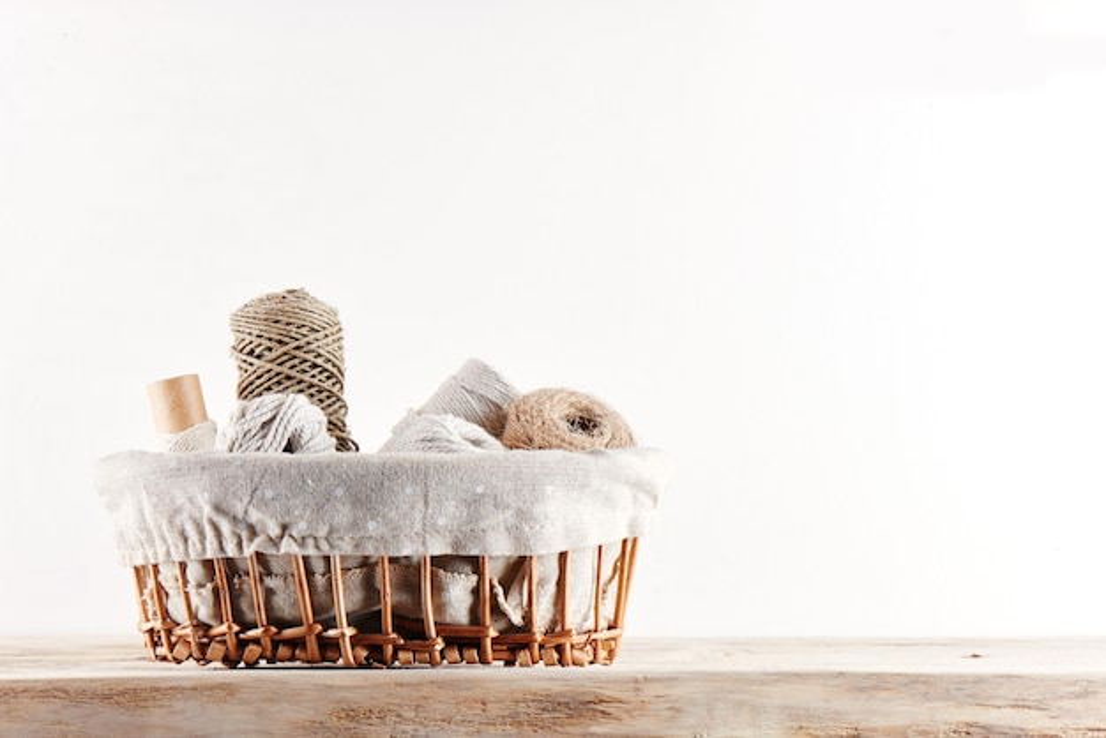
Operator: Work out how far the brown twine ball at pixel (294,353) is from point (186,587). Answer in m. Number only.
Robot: 0.19
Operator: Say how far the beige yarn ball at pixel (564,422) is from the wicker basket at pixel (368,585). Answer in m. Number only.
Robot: 0.18
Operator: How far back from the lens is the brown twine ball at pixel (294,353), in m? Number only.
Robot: 1.59
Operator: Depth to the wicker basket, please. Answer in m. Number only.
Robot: 1.46
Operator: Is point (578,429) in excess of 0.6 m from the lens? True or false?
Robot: true
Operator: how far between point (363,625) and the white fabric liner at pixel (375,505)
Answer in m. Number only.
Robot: 0.08
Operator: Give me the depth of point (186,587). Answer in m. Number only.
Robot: 1.49
